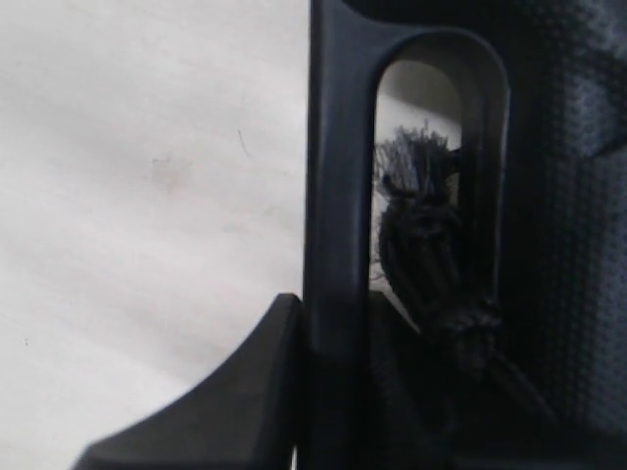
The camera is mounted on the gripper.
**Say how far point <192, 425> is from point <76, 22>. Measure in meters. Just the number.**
0.206

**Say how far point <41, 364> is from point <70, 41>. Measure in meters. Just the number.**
0.148

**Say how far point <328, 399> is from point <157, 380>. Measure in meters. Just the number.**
0.136

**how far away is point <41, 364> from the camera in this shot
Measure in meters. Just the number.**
0.228

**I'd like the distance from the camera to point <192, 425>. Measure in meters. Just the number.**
0.061

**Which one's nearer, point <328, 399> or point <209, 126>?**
point <328, 399>

